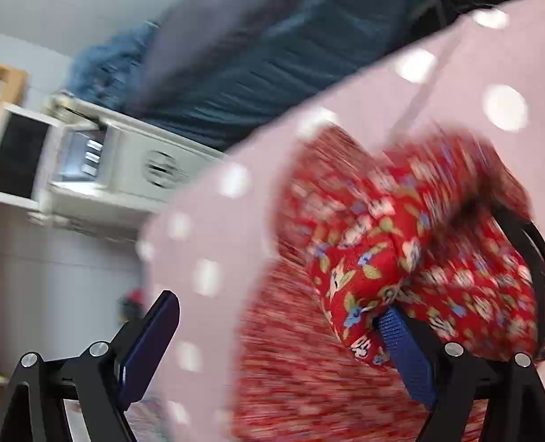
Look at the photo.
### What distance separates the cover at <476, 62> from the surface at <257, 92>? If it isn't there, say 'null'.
About 949 millimetres.

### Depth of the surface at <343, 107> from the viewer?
About 426 millimetres.

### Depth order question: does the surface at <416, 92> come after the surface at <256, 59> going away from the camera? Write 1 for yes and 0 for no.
0

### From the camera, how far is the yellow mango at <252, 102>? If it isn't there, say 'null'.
null

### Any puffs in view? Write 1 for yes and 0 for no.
0

